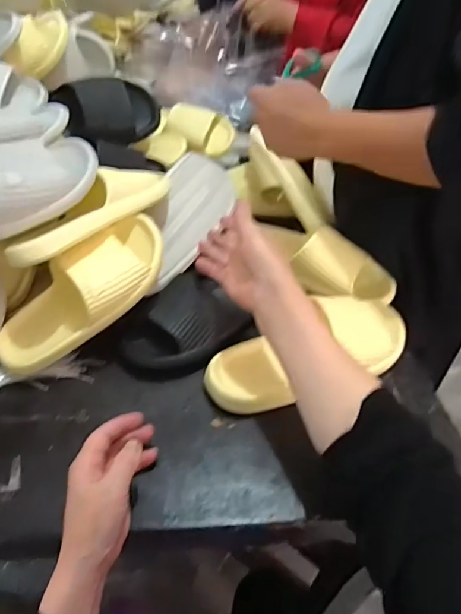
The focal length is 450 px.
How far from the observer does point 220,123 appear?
3.016 ft

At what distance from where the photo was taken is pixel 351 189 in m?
0.68

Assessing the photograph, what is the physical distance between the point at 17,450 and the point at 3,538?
0.282ft

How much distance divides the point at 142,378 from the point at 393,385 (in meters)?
0.30

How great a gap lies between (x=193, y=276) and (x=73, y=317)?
0.17 metres

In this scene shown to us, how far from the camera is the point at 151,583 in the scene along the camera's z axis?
1.12 metres

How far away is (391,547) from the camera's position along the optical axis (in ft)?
1.10

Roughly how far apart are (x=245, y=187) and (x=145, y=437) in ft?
1.71

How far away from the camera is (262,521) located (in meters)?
0.43

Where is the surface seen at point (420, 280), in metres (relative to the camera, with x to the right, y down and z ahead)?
(0.256, -0.037, 0.675)

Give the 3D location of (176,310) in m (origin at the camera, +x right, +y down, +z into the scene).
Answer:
(-0.073, 0.005, 0.575)

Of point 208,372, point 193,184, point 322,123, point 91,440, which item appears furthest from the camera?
point 193,184

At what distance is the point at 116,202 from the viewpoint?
0.55m

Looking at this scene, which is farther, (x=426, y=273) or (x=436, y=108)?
(x=426, y=273)

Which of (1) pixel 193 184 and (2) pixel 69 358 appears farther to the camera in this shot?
(1) pixel 193 184

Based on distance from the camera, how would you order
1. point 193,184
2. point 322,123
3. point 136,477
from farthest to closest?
point 193,184, point 322,123, point 136,477

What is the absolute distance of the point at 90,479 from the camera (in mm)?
384

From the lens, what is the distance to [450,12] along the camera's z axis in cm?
50.1

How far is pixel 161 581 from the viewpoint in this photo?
113.0 cm

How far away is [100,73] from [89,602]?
837mm

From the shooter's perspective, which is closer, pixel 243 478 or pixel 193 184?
pixel 243 478

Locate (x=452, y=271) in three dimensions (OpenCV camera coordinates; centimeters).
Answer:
(28.7, -4.7, 65.1)

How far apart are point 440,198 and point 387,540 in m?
0.42
